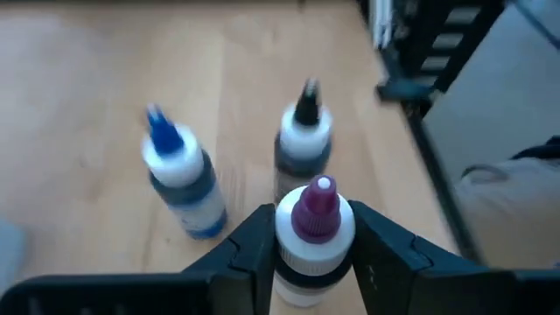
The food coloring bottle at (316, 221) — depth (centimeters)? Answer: 8.0 cm.
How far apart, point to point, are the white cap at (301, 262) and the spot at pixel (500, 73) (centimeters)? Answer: 180.1 cm.
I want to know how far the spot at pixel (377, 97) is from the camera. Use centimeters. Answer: 30.2 cm.
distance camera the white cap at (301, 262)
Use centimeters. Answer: 8.6 cm.
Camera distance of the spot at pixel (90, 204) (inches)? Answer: 9.0 in.
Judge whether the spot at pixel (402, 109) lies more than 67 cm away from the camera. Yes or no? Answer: No.
